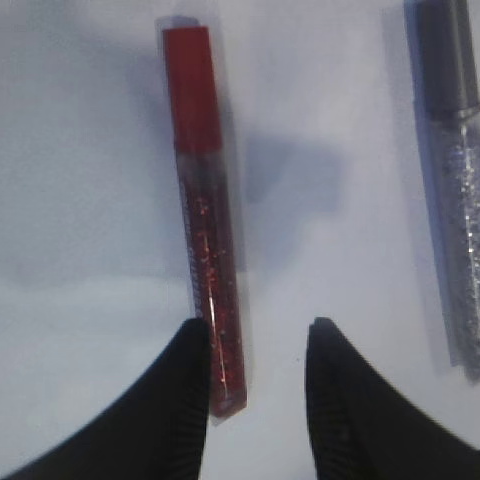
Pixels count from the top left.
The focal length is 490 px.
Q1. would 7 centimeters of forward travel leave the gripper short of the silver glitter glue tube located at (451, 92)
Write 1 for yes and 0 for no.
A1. 0

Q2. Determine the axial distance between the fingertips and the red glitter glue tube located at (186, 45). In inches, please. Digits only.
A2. 1.3

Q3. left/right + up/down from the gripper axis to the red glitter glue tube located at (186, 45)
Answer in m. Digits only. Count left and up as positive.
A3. (0.019, 0.070)

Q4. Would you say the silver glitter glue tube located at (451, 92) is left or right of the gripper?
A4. right

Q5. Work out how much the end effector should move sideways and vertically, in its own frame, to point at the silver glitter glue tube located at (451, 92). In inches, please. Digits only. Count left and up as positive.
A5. (-2.1, 2.3)

